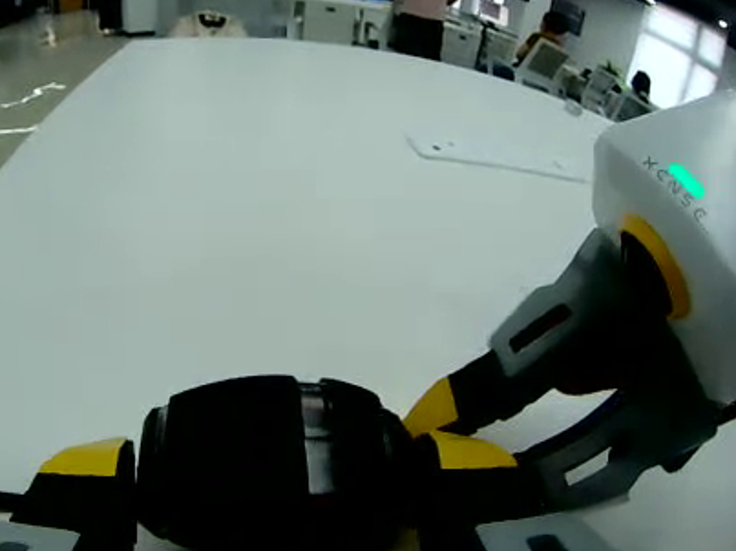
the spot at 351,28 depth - 283.4 cm
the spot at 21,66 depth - 235.1 cm
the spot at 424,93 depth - 62.5 cm
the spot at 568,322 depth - 13.3 cm
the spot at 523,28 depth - 364.1 cm
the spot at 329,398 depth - 9.7 cm
